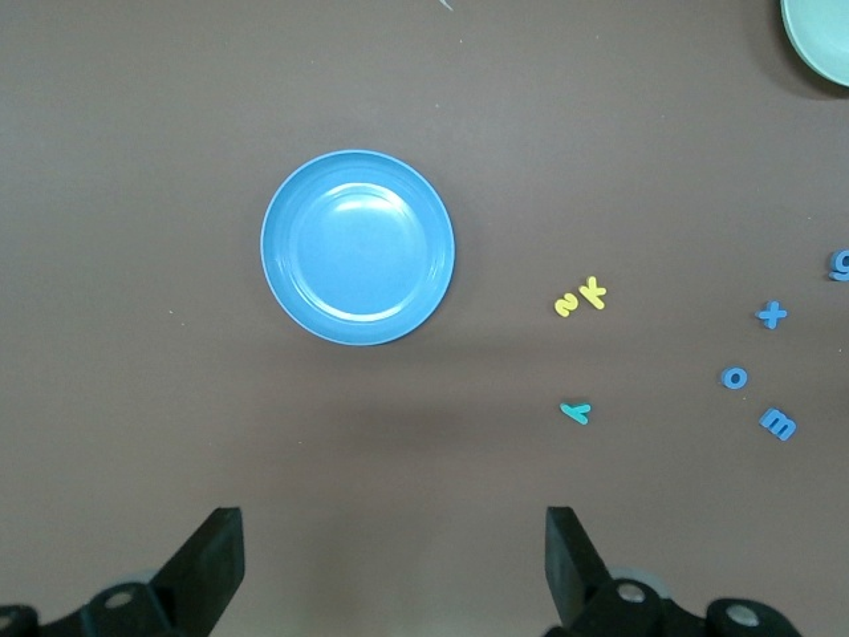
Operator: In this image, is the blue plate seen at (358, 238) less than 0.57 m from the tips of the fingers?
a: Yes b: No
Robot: a
